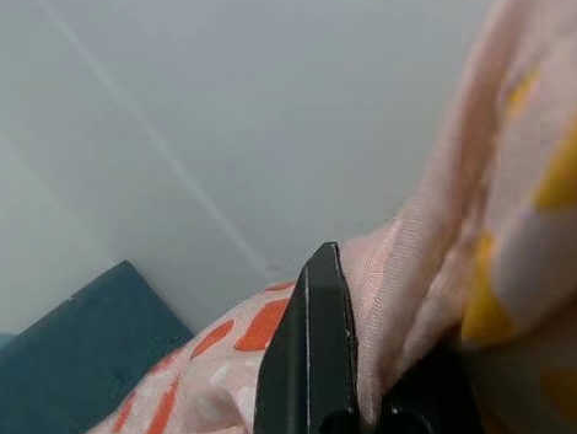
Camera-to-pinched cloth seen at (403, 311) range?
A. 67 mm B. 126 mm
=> A.
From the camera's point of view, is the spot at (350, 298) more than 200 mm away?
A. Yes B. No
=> B.
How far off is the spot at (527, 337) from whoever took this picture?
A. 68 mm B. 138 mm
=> A.
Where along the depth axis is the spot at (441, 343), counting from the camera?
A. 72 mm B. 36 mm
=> A.
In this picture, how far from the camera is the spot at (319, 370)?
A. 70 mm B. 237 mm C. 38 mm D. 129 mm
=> A.
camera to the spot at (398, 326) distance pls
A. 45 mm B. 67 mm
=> B.
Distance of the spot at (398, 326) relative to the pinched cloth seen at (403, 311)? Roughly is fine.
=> 2 mm
